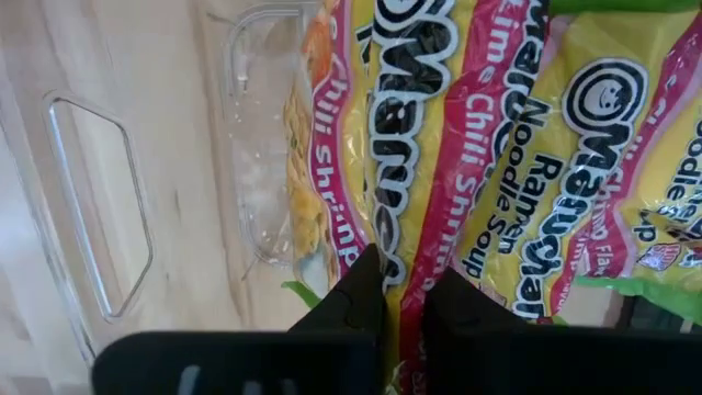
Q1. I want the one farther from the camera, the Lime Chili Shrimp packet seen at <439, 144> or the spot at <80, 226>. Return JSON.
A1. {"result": "spot at <80, 226>"}

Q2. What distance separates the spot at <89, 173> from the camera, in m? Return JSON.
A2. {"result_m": 0.212}

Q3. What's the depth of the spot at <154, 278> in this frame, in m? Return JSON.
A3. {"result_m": 0.237}

